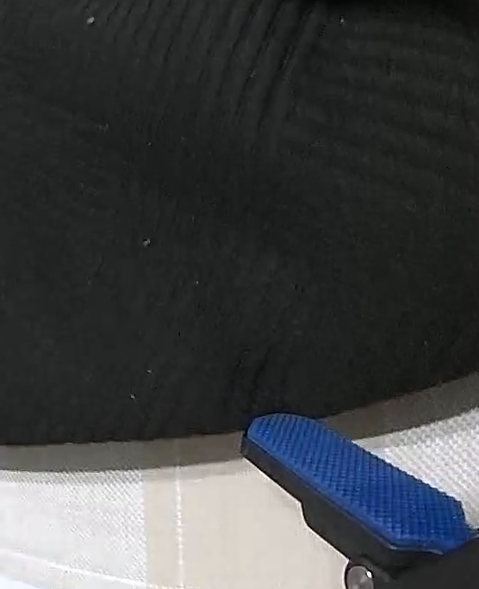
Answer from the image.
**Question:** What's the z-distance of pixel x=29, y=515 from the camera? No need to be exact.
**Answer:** Approximately 205 millimeters

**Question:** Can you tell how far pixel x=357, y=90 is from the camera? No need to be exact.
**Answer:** Approximately 127 millimeters

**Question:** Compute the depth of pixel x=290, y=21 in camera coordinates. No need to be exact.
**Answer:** Approximately 133 millimeters

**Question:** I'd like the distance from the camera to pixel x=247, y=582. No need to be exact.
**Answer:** Approximately 168 millimeters

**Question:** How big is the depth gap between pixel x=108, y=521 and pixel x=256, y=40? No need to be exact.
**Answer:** Approximately 54 millimeters

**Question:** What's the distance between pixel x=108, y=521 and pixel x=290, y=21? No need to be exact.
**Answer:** Approximately 184 millimeters

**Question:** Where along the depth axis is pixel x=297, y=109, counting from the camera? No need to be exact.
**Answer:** Approximately 133 millimeters

